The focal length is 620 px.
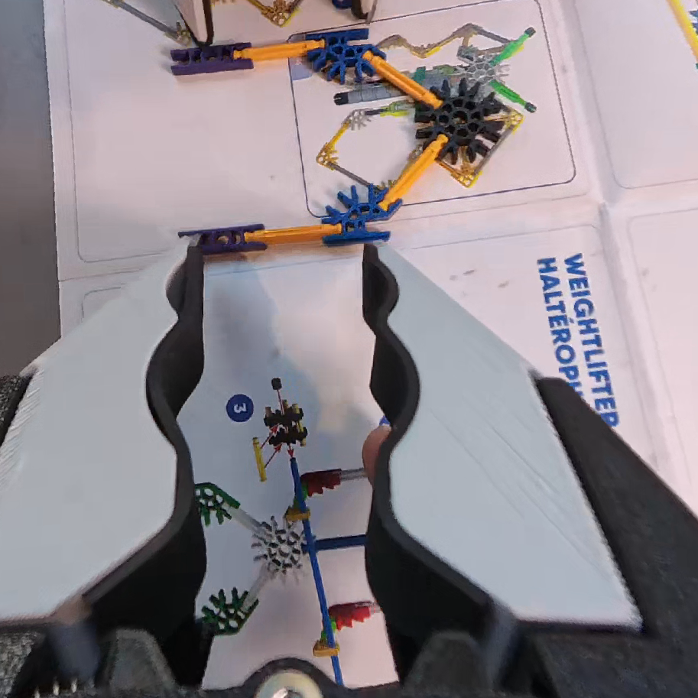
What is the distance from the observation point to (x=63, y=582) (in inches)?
2.53

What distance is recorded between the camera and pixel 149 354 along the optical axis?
9.6cm

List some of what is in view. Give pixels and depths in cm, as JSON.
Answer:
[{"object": "assembly", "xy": [459, 121], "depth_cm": 16.6}]

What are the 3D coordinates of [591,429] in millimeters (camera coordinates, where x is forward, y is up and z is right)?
(91, -11, 33)

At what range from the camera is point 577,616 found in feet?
0.221

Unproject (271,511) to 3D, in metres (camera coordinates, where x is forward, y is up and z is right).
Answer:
(0.153, -0.039, -0.020)

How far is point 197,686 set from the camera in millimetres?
147

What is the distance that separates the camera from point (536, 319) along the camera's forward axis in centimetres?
16.0

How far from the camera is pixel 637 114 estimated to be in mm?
167

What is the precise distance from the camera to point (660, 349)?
16.0 cm

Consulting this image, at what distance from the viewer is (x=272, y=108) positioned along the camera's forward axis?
0.540 feet
